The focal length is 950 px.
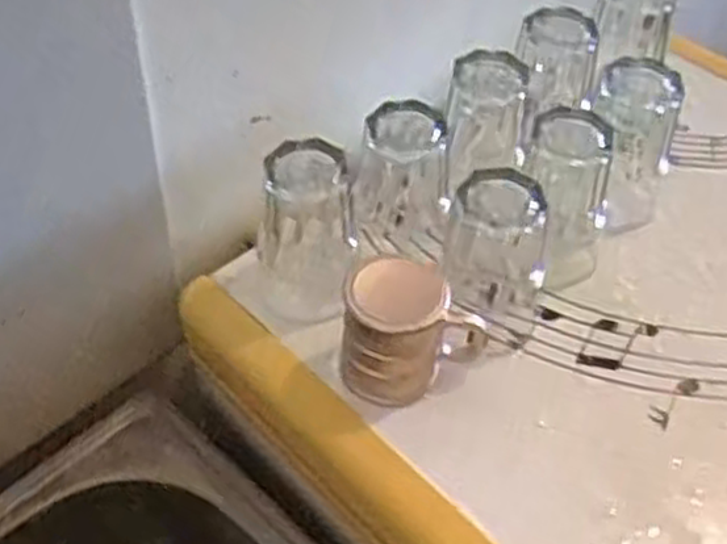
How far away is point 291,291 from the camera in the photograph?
744 mm

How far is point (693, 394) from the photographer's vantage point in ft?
2.372

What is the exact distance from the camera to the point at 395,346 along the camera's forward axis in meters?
0.661

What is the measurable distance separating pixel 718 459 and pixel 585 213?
20.7 centimetres

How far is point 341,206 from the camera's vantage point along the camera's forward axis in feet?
2.387

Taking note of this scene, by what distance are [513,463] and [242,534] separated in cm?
22.1

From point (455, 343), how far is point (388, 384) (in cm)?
6.5

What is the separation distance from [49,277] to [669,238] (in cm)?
51.1

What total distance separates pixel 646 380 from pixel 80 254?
44.1 centimetres

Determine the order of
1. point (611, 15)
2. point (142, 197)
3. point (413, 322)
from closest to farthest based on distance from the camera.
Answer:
point (413, 322)
point (142, 197)
point (611, 15)

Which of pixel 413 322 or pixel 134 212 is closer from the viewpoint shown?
pixel 413 322

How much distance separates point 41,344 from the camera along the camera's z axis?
74.7cm

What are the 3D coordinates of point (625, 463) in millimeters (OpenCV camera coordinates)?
(185, 135, 693)

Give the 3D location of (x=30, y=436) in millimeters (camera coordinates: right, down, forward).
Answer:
(-273, 135, 770)

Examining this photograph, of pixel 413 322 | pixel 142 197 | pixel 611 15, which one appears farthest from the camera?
pixel 611 15

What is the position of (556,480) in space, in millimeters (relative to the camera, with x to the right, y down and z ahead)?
(134, 145, 678)

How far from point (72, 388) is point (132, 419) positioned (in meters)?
0.056

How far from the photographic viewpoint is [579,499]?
67.3 cm

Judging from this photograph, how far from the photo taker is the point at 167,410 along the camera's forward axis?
791 mm

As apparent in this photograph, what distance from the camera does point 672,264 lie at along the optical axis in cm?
79.8

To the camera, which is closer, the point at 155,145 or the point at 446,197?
the point at 155,145

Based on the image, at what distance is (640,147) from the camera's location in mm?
853
